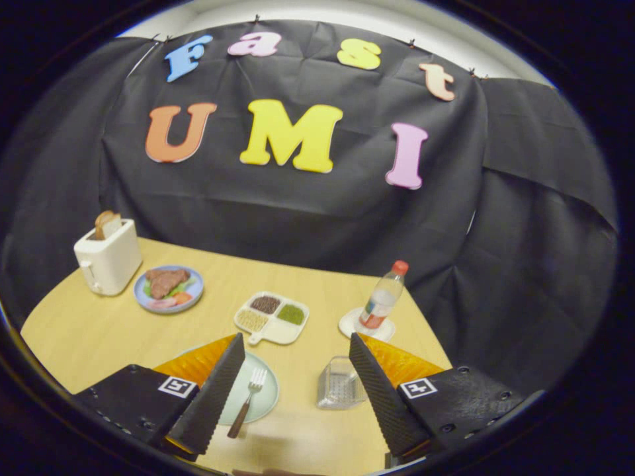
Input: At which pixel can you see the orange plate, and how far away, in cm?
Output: No orange plate visible
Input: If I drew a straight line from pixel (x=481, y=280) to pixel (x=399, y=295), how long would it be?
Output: 59.3 cm
